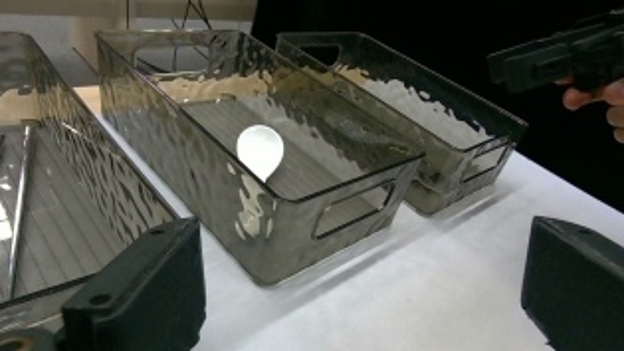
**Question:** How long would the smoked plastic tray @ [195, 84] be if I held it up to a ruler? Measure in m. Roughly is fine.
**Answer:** Estimated 0.27 m.

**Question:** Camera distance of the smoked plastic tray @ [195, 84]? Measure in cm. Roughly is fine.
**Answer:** That's 46 cm.

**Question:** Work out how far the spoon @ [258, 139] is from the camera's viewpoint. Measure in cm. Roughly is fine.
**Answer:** 40 cm from the camera.

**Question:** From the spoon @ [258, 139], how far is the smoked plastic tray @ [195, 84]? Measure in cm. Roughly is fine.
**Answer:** The distance is about 12 cm.

